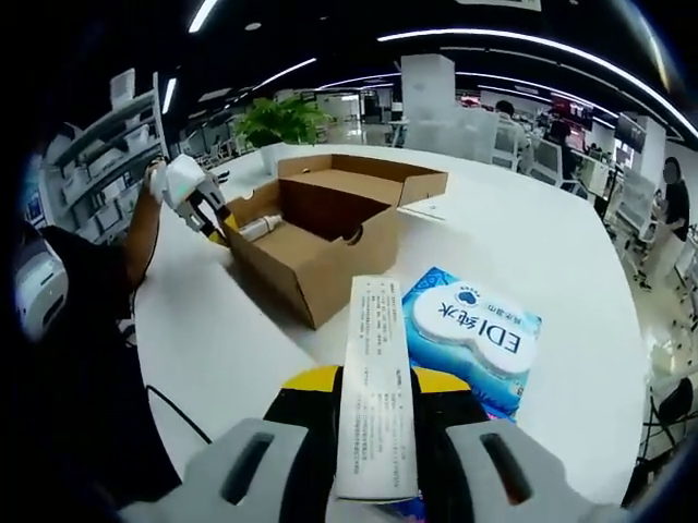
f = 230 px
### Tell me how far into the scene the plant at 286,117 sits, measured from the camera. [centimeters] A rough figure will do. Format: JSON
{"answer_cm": 67}

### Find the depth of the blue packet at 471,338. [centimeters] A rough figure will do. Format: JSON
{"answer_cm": 16}

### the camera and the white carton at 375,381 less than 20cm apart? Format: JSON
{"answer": true}

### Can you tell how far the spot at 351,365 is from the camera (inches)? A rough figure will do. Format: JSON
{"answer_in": 4}

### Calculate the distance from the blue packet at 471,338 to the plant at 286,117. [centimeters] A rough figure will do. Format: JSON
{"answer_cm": 87}

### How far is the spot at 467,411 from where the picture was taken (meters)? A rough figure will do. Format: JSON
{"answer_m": 0.06}

